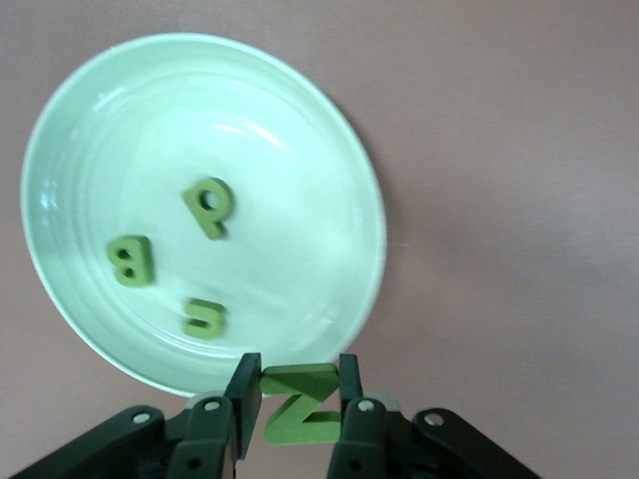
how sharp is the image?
a bit soft and blurry
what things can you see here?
a pale green plate, some green letters and a black two-fingered gripper on a plain surface.
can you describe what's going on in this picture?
a black gripper is holding a green letter that looks like a z or an n, near the edge of a pale green plate. three more green letters are lying on the plate. everything is set on a plain brownish-grey surface.
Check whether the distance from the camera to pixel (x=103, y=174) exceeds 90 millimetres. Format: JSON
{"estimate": true}
